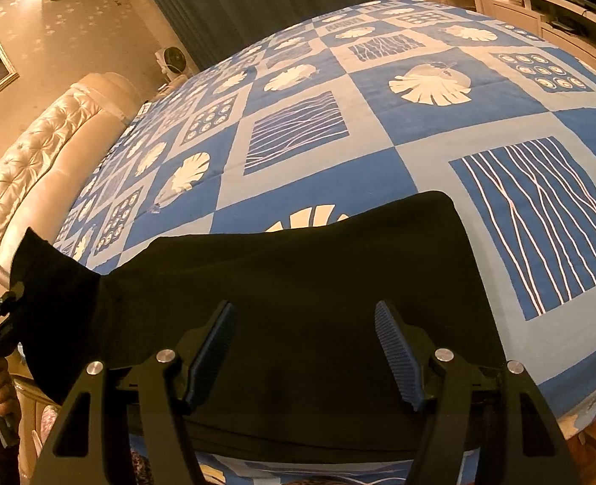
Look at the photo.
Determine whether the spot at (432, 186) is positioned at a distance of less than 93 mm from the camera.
No
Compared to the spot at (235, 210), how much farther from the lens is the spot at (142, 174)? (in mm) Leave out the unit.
280
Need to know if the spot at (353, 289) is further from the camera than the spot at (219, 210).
No
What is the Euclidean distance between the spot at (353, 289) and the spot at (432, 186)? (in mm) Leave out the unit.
128
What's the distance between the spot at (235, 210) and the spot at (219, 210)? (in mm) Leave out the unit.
28
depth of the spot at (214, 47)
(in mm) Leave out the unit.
2210
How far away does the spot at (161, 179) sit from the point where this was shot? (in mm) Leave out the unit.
483
